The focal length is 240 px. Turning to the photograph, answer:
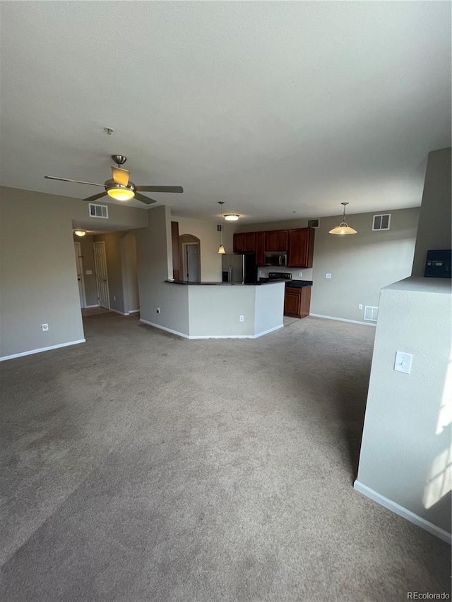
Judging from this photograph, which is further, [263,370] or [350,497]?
[263,370]

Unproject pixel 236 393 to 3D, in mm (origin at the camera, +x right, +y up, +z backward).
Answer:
(122, -1100, -2889)

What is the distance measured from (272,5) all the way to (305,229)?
18.2 ft

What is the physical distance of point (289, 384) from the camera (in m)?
3.11

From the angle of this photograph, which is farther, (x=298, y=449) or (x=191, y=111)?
(x=298, y=449)

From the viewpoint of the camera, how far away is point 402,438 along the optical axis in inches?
59.0

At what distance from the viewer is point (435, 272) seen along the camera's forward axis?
2.28 meters

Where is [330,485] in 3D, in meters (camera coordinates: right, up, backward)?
(0.75, -1.32, -1.73)

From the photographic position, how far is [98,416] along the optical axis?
247 centimetres

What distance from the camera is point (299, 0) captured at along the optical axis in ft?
3.27

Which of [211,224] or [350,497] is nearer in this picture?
[350,497]

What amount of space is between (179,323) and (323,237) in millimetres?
4207

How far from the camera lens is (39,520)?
4.93 feet

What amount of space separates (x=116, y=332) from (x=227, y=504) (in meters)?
4.33

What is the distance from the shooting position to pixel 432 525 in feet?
4.76

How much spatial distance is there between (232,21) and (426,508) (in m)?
2.79

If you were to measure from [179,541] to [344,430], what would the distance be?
165cm

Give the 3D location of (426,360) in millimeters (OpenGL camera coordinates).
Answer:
(1128, -334, -1369)

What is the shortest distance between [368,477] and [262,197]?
387 centimetres

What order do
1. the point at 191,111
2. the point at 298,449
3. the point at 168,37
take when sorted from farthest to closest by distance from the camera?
the point at 298,449
the point at 191,111
the point at 168,37

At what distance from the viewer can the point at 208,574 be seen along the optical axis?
1.25 m

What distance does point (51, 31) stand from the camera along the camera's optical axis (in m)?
1.14

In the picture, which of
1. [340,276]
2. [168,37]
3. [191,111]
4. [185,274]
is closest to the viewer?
[168,37]
